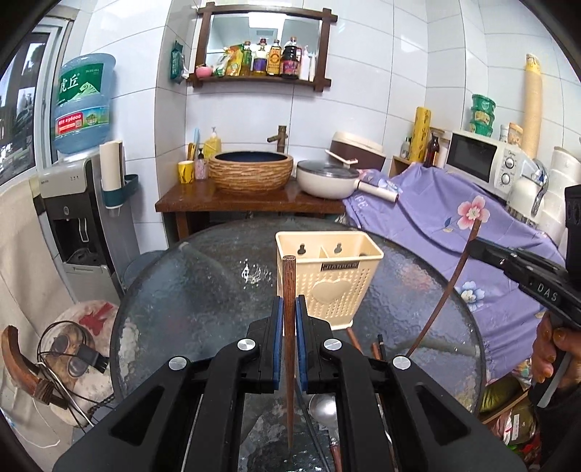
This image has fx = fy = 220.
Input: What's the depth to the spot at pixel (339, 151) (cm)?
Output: 103.7
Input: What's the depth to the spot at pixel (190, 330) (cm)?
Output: 32.7
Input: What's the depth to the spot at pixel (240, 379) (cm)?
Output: 6.2
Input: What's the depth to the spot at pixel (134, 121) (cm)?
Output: 63.6
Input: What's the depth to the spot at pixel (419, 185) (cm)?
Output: 98.9
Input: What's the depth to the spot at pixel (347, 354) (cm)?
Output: 7.0
